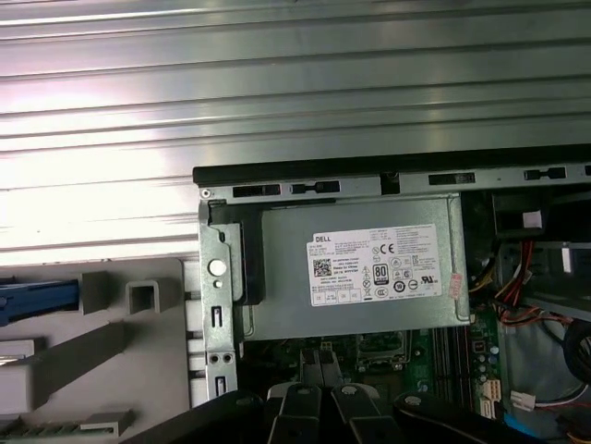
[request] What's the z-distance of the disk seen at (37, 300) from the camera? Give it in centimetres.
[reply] 27.9 cm.
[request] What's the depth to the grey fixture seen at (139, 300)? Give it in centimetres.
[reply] 34.2 cm.
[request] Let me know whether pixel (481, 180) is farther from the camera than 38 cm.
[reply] No.
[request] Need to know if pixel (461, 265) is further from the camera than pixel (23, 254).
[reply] No.
